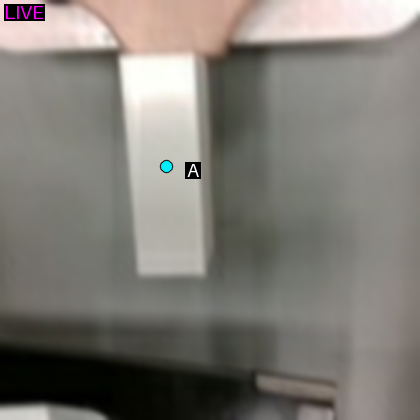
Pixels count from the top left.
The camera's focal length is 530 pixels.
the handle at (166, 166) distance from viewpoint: 14.3 cm.
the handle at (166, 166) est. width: 2.0 cm.
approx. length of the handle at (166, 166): 5.8 cm.
